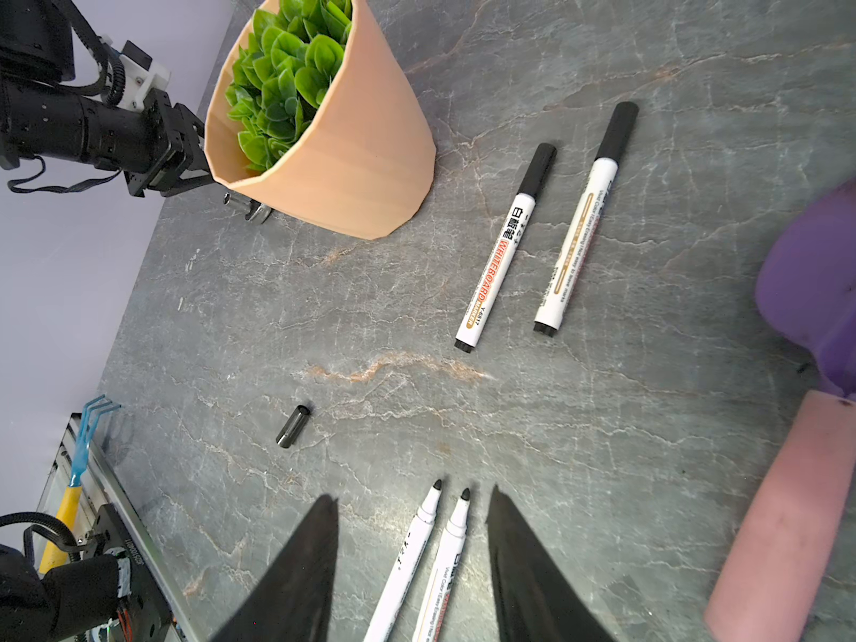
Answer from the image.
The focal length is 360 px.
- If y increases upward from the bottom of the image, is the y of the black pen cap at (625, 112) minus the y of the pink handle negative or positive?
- Positive
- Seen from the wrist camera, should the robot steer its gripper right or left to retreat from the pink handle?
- Left
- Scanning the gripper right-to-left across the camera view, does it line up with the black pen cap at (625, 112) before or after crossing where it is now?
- Before
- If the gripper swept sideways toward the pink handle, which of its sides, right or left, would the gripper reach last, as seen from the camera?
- Right
